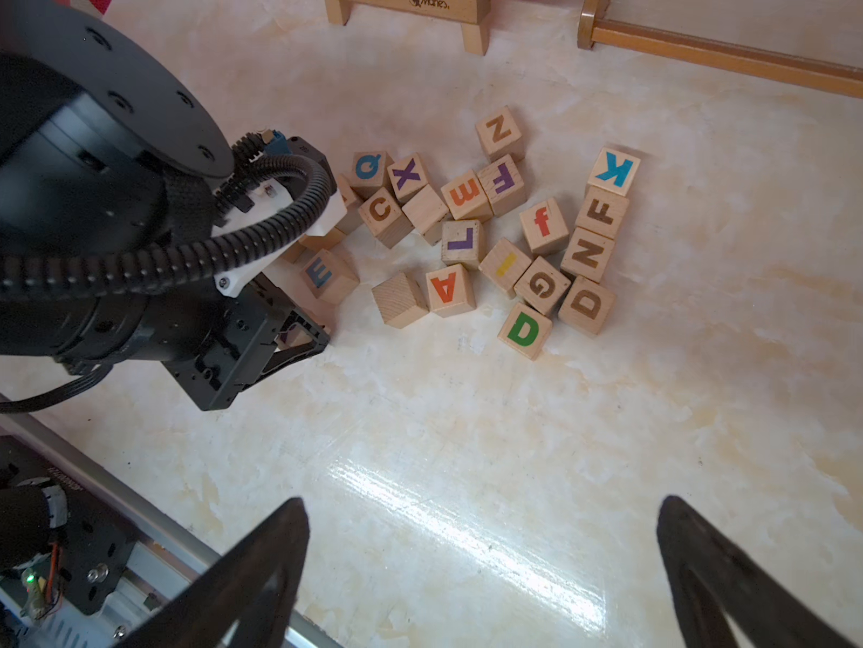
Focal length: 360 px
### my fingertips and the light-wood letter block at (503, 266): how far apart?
19.1 cm.

